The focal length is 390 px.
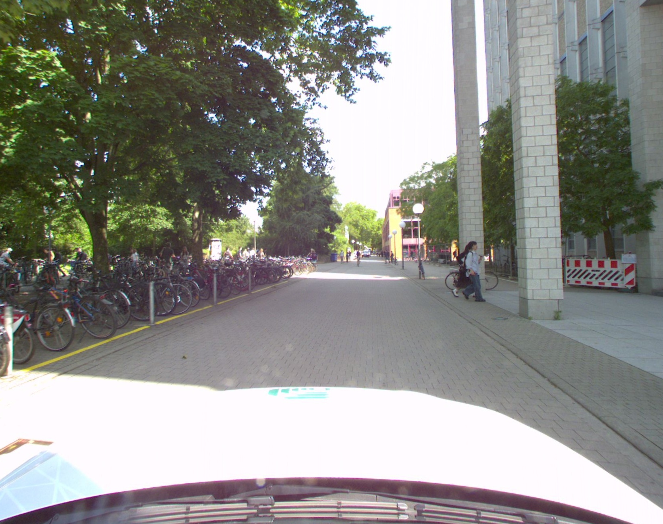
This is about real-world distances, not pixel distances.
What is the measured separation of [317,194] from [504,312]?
4555 centimetres

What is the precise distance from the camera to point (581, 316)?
28.1 ft

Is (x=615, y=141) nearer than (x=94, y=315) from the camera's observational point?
No

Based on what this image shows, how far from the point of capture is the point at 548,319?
8054 millimetres

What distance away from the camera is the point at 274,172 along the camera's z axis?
17921mm

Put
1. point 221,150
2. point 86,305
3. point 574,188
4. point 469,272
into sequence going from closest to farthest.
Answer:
point 86,305 < point 221,150 < point 469,272 < point 574,188

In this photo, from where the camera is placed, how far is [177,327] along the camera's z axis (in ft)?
23.8

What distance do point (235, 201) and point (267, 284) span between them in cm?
538

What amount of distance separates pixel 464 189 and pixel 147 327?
10.8m

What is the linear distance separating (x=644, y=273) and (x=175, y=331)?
46.8 ft

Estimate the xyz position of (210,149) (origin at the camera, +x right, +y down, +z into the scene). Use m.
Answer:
(-2.80, -2.54, 8.61)

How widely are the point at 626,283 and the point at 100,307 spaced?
1560 centimetres

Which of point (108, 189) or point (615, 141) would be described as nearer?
point (108, 189)

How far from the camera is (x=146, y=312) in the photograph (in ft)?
28.8

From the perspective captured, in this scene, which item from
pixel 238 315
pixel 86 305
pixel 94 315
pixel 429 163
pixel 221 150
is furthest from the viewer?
pixel 429 163

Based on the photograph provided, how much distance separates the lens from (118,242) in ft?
114

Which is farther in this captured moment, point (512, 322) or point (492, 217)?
point (492, 217)

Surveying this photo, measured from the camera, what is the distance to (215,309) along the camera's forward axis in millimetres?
9363

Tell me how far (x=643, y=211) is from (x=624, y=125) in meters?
4.84

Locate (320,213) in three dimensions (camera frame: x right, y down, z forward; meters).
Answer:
(-1.80, -6.40, 51.95)

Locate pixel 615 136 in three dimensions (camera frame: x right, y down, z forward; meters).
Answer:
(11.30, -5.04, 16.67)

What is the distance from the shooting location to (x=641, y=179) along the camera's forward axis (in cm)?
1324

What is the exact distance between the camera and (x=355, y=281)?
1976 cm
